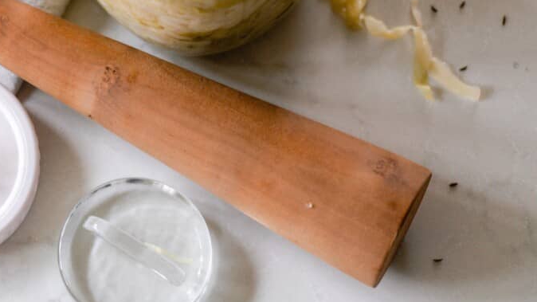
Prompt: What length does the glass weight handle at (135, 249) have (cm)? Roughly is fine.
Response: 5

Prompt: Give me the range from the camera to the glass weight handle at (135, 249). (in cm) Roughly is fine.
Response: 60

